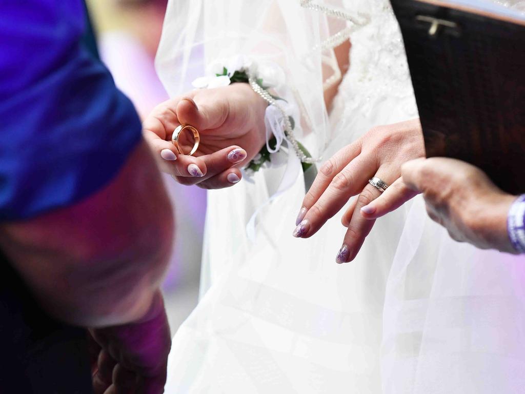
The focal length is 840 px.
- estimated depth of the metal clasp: 0.863m
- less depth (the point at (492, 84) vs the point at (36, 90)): The point at (36, 90)
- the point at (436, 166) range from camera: 0.952m
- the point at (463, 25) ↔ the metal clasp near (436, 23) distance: 0.028m
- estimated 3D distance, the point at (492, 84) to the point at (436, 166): 0.116m
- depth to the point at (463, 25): 0.860m
